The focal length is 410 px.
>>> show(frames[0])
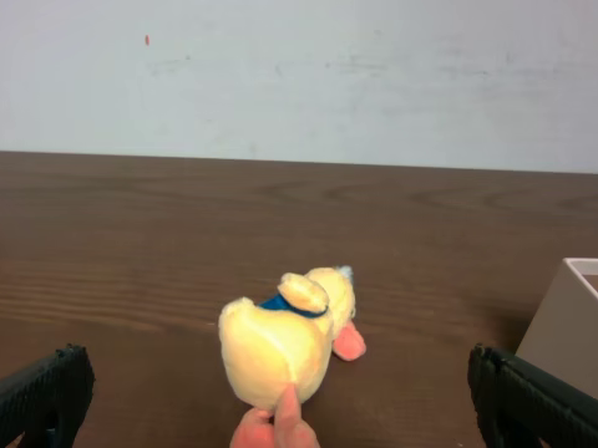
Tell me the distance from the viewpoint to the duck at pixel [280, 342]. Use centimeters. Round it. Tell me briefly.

Close to 23 cm.

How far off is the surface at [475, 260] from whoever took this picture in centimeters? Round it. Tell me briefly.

Its depth is about 42 cm.

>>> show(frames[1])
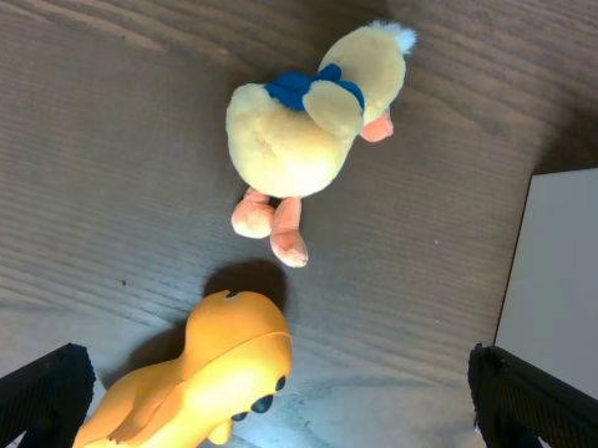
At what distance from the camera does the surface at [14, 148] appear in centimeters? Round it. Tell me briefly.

Close to 25 cm.

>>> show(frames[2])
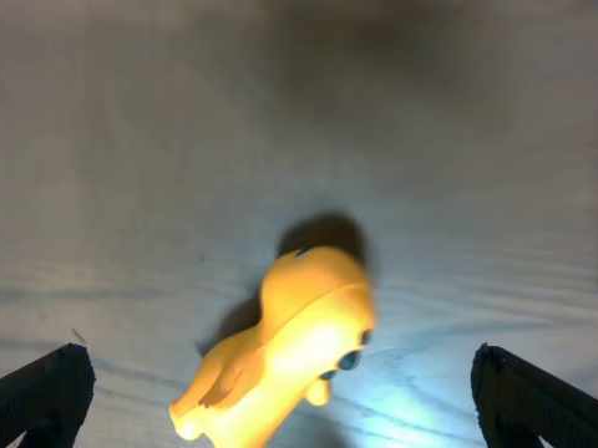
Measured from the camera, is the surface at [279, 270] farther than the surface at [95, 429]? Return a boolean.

false

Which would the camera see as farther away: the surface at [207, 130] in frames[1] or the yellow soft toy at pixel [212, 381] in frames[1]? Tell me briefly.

The surface at [207, 130] in frames[1] is more distant.

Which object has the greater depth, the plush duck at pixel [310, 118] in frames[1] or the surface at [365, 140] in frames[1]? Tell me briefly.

That would be the surface at [365, 140] in frames[1].

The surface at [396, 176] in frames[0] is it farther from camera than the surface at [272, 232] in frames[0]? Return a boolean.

true

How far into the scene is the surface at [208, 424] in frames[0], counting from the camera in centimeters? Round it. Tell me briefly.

Looks like 25 cm.

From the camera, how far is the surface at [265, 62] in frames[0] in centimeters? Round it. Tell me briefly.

53 cm, roughly.

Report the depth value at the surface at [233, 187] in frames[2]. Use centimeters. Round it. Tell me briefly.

Looks like 26 cm.

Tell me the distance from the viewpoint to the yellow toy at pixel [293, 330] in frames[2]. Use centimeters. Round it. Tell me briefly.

Roughly 20 cm from the viewpoint.

